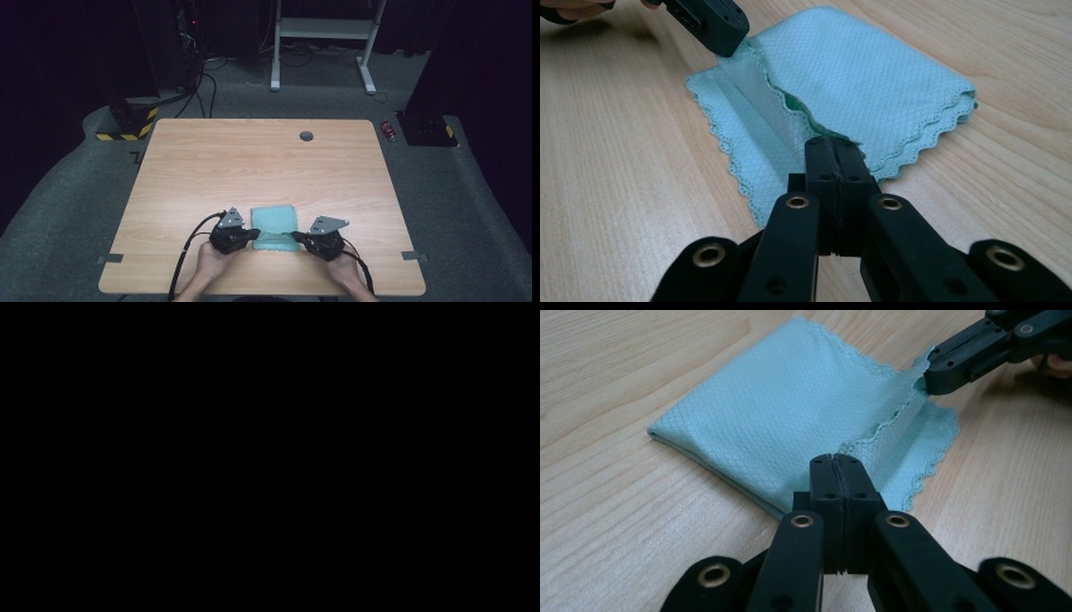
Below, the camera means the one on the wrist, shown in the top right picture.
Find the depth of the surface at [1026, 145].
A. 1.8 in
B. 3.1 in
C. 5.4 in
C
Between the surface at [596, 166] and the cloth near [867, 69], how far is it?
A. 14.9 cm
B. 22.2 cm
A
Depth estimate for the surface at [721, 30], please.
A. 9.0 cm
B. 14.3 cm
B
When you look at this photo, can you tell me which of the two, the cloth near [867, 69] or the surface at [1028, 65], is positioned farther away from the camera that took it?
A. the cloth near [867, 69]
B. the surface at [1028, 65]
B
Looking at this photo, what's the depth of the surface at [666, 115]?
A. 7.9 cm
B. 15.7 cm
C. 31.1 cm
B
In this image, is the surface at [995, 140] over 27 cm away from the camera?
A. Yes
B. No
B
